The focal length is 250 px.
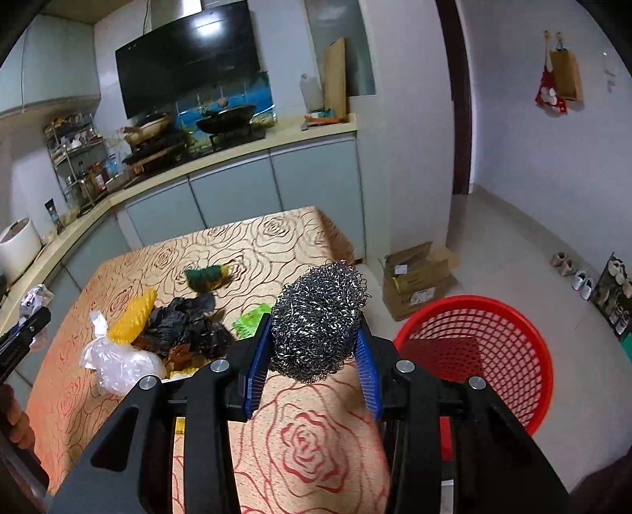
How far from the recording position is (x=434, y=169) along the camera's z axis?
2.770ft

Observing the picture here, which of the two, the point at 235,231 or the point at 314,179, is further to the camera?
the point at 314,179

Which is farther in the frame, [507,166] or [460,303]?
[507,166]

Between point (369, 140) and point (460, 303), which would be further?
point (369, 140)

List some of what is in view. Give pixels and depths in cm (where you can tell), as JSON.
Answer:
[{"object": "red mesh basket", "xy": [486, 354]}, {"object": "cardboard box", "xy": [417, 278], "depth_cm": 93.5}, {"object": "green wrapper", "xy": [251, 318], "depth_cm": 27.3}, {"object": "yellow net", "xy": [133, 314]}, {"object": "steel wool scourer", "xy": [317, 320], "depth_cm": 10.0}]

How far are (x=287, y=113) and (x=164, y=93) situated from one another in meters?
0.78

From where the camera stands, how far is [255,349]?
0.09 m

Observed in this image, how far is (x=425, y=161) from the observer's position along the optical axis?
0.82m

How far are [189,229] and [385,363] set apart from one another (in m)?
1.14

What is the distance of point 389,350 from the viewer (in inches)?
3.38

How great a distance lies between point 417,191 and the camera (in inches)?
34.81

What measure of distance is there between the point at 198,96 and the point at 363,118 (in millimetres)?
1020

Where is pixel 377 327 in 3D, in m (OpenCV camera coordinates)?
(0.280, 0.317, 1.059)

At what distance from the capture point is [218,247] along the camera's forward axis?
1.529 feet

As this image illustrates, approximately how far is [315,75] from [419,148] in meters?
0.93

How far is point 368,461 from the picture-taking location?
0.15 metres

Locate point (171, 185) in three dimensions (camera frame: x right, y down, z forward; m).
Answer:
(-0.625, -0.314, 0.901)

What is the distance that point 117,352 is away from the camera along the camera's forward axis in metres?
0.19
